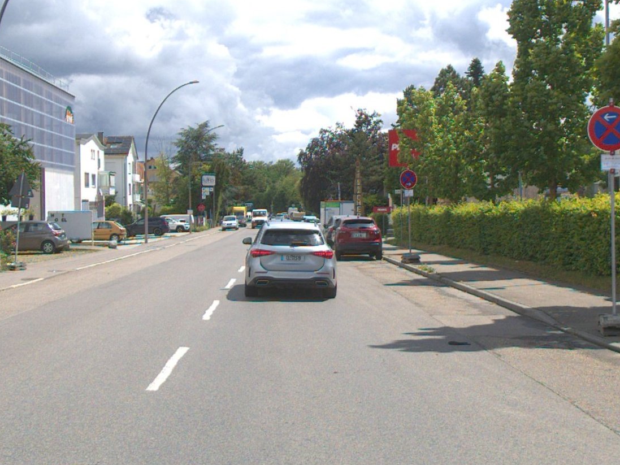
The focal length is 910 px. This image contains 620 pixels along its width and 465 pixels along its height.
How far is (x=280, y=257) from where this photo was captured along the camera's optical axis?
55.1 ft

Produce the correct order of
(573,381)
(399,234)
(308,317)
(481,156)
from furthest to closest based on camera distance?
1. (399,234)
2. (481,156)
3. (308,317)
4. (573,381)

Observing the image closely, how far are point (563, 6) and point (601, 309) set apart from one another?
11.3m

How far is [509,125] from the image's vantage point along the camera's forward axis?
75.8 feet

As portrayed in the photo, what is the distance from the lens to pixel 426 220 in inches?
1671

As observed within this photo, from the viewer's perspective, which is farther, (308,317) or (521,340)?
(308,317)

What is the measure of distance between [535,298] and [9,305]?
10016 millimetres

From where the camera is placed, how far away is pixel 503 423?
6.88 meters

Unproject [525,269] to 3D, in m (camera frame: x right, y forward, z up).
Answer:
(5.75, 24.41, -0.93)

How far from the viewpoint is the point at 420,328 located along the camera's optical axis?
13245mm

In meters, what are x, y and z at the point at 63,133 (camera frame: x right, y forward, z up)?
(-21.52, 79.18, 8.22)

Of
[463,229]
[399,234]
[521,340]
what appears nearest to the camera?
[521,340]

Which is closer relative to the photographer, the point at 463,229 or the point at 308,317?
the point at 308,317

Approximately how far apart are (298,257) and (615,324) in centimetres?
651

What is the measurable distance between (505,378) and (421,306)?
7576 mm

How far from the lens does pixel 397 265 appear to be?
30.8 m

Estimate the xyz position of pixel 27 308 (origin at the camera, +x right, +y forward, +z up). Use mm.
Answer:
(-5253, 16989, -1349)

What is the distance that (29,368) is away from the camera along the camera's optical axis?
31.2ft

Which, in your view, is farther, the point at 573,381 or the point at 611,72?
the point at 611,72

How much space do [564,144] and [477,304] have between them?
30.0 ft

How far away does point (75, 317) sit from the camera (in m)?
14.9

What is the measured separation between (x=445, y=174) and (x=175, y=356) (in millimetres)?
28927

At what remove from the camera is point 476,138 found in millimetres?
31268
